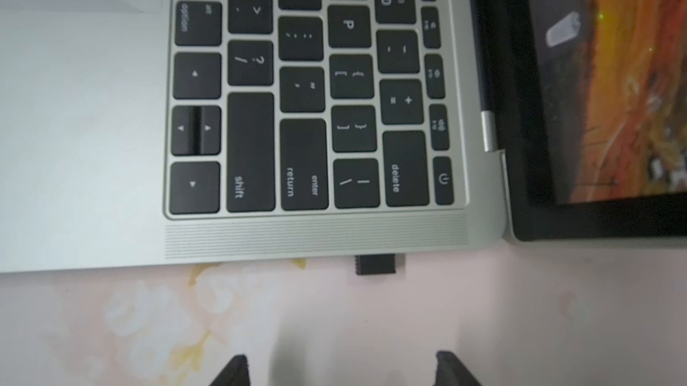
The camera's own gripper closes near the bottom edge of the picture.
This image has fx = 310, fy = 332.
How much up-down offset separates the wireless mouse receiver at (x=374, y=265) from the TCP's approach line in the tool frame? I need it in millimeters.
up: 16
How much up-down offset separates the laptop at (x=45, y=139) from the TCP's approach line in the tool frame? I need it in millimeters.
up: 56
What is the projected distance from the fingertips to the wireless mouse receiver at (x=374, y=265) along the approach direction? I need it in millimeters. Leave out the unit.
28
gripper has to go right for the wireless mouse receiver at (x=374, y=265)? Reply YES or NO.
YES.
